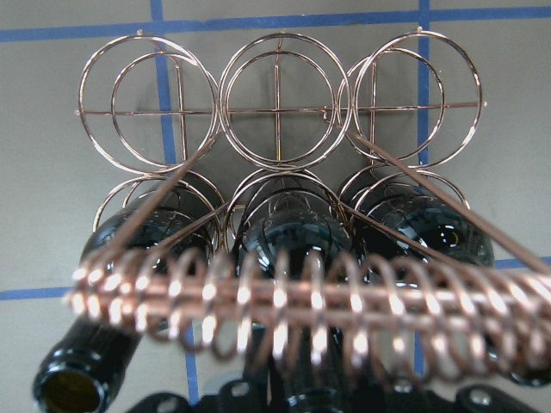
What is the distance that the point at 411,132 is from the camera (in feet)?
1.21

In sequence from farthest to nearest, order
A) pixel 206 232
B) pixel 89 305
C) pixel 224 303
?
pixel 206 232, pixel 89 305, pixel 224 303

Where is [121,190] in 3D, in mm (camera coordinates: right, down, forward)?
(-147, -12, 369)

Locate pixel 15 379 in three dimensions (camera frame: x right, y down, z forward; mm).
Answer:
(-271, 179, 403)

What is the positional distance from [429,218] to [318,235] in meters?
0.07

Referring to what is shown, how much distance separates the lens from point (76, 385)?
13.2cm

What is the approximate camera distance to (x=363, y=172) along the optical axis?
346 millimetres

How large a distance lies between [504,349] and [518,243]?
0.31m

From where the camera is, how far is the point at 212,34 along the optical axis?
0.35 metres

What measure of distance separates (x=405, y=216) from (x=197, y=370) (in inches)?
11.35

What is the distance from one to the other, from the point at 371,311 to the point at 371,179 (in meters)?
0.24

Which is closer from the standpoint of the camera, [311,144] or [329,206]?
[329,206]

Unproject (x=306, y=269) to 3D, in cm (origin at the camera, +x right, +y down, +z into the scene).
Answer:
(1.2, 3.0, 18.1)

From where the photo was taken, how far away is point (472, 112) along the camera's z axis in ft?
1.21

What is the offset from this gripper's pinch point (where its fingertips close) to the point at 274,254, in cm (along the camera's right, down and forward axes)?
(-1.4, -3.6, 2.9)

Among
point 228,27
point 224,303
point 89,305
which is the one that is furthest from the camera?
point 228,27

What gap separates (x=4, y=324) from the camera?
0.39m

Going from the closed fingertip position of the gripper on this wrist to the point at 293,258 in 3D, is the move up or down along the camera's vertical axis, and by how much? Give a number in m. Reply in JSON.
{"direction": "up", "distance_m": 0.034}

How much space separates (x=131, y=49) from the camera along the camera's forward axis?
347mm

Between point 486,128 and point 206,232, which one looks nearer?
point 206,232

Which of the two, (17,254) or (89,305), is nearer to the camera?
(89,305)

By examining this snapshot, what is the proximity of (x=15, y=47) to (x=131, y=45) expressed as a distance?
0.328ft

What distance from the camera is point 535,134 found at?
374 mm

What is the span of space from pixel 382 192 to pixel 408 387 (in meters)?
0.17

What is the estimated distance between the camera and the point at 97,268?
0.676 ft

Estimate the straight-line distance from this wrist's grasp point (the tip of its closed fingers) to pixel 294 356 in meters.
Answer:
0.03

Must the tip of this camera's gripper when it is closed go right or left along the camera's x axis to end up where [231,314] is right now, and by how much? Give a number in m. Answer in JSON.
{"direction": "left", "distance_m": 0.026}
